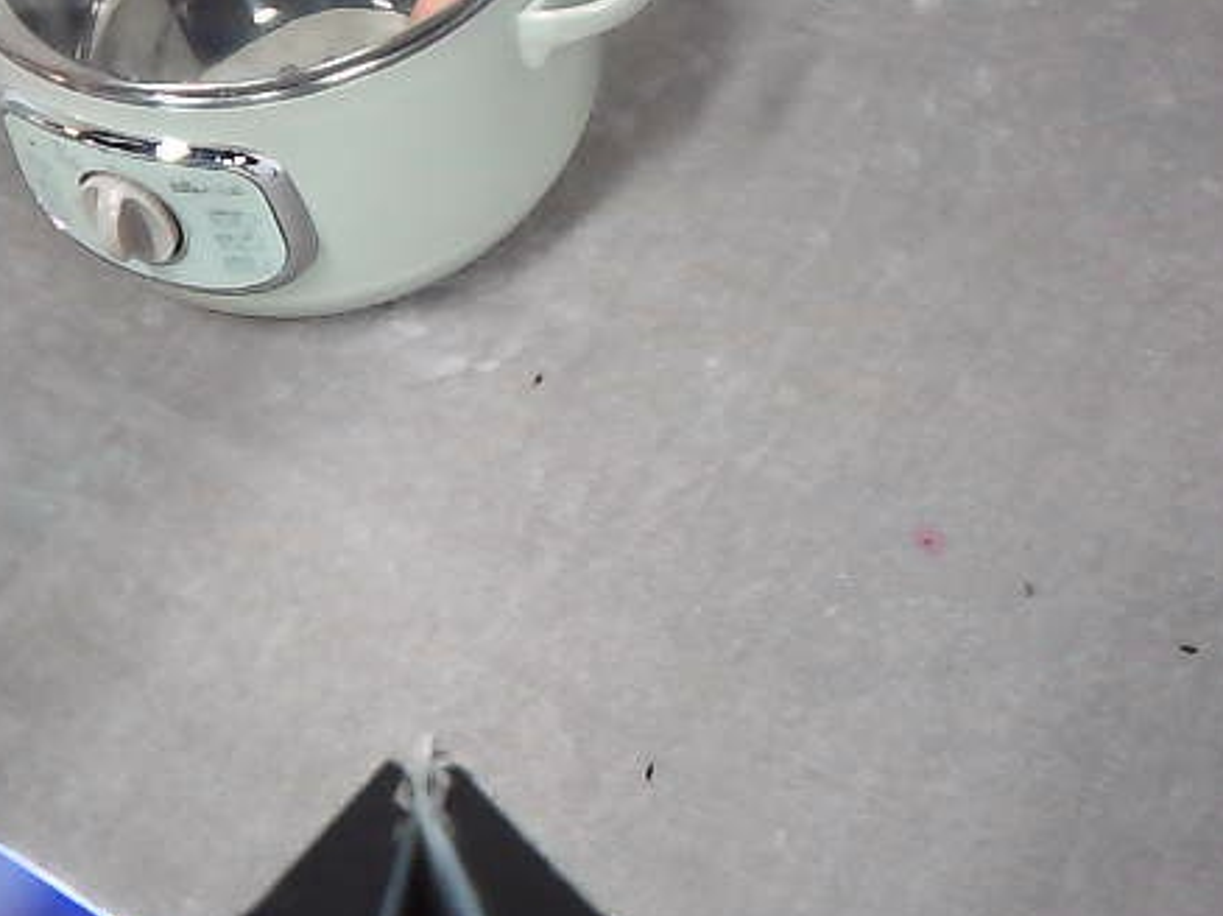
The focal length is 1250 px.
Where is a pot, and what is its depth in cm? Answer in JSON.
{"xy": [288, 96], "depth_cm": 40.3}
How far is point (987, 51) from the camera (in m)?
0.538
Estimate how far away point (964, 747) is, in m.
0.418
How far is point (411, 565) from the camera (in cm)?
47.3
